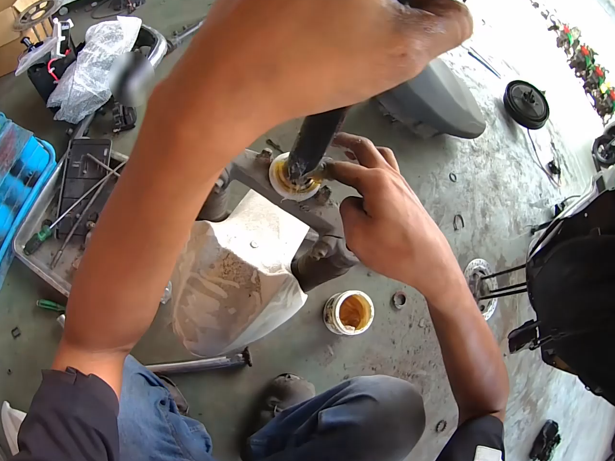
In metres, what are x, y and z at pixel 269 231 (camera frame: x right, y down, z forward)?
(-0.057, 0.002, 0.445)

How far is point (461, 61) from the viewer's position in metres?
1.451

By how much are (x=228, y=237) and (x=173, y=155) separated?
0.998 feet

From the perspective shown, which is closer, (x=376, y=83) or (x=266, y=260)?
(x=376, y=83)

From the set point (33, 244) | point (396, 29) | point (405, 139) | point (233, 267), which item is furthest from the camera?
point (405, 139)

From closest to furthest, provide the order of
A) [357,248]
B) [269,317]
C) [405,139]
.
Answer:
[357,248] → [269,317] → [405,139]

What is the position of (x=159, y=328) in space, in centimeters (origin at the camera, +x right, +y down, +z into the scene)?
(-33.0, 23.1, 59.4)

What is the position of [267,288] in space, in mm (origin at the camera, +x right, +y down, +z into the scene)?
(-53, 78, 394)

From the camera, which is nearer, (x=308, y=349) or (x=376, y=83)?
(x=376, y=83)

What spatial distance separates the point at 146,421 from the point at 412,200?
0.334m

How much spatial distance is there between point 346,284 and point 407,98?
0.559 metres

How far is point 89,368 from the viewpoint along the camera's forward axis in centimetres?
17.6

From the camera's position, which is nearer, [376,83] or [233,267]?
[376,83]

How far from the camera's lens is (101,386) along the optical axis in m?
0.175

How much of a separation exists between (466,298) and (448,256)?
0.044 meters

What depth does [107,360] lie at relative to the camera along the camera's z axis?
0.637ft

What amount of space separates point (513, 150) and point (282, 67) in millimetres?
1723

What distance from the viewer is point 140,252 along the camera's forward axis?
0.468 ft

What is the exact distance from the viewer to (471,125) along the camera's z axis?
92.4 cm

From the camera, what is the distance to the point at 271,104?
0.330 feet

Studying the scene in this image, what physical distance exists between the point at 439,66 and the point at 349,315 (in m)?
0.834

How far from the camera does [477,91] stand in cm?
137.1

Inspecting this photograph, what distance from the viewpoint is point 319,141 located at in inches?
9.63
